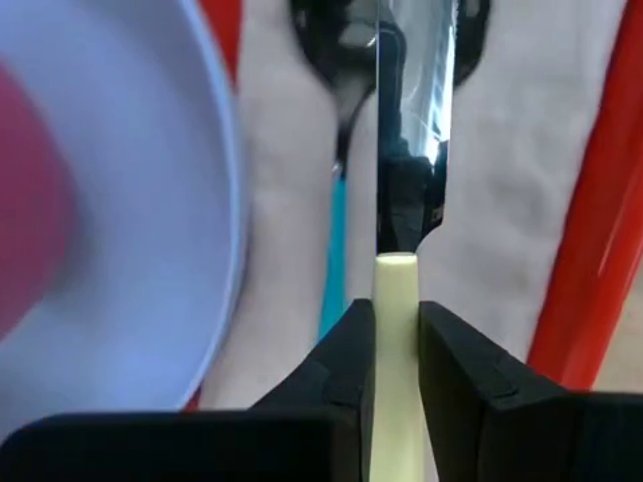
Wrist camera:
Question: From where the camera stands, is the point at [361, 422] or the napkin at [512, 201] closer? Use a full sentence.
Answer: Between the napkin at [512, 201] and the point at [361, 422], the nearer to the camera turns out to be the point at [361, 422].

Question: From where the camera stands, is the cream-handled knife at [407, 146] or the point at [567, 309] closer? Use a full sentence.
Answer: Between the point at [567, 309] and the cream-handled knife at [407, 146], the nearer to the camera turns out to be the cream-handled knife at [407, 146].

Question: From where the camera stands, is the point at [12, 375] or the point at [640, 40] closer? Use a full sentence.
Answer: Between the point at [640, 40] and the point at [12, 375], the nearer to the camera turns out to be the point at [640, 40].

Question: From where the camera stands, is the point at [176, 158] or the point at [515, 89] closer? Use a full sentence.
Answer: Between the point at [515, 89] and the point at [176, 158], the nearer to the camera turns out to be the point at [515, 89].

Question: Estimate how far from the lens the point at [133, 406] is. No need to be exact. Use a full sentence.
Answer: The depth of the point at [133, 406] is 20 cm.

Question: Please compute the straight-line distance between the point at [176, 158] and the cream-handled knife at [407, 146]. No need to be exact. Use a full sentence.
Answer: The Euclidean distance from the point at [176, 158] to the cream-handled knife at [407, 146] measures 11 cm.

